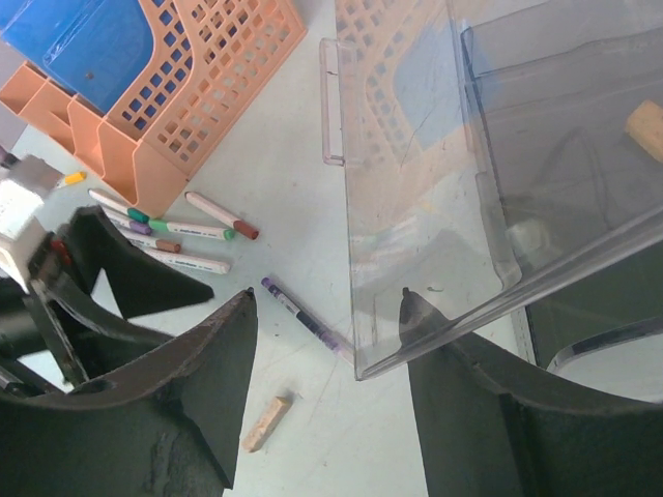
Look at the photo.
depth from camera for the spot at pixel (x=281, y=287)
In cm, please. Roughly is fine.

47 cm

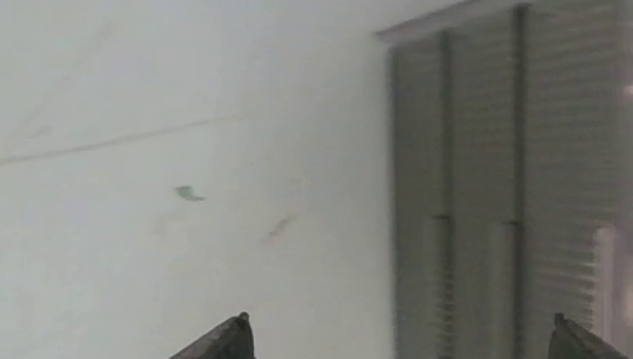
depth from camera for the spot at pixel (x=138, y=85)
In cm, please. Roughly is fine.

31 cm

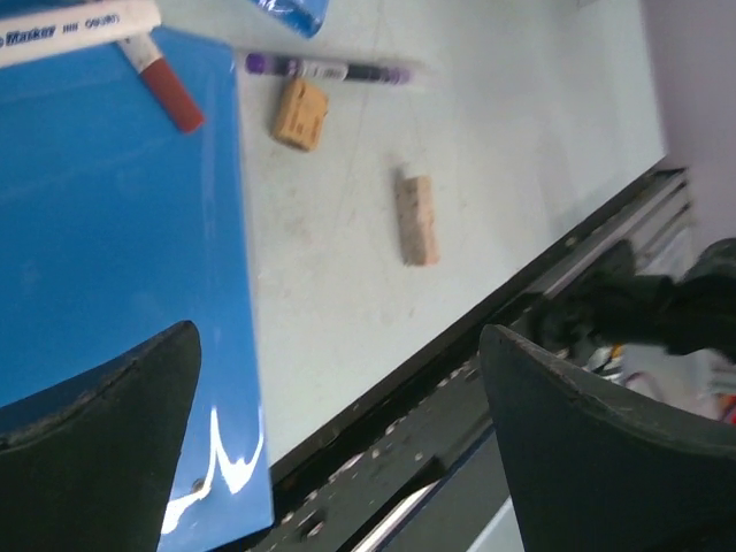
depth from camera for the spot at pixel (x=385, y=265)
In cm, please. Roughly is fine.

31 cm

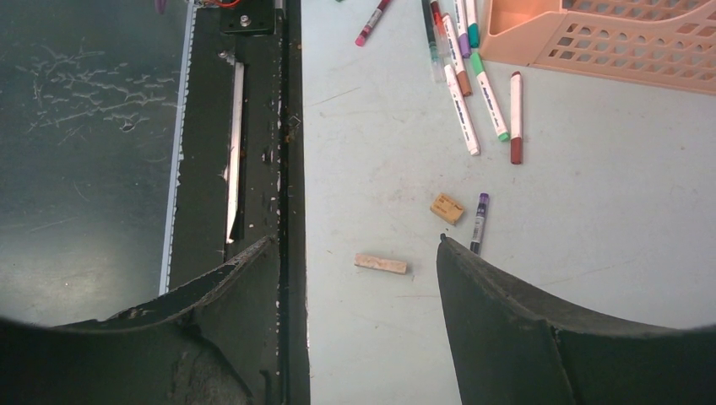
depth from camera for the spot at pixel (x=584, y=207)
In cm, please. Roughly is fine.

41 cm

